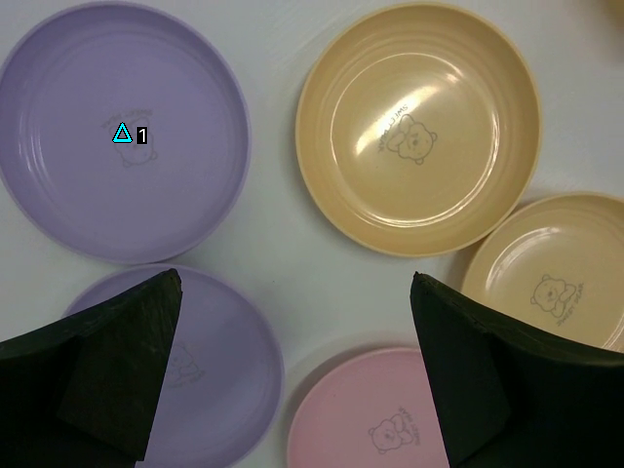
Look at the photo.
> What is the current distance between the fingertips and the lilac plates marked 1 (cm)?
~24 centimeters.
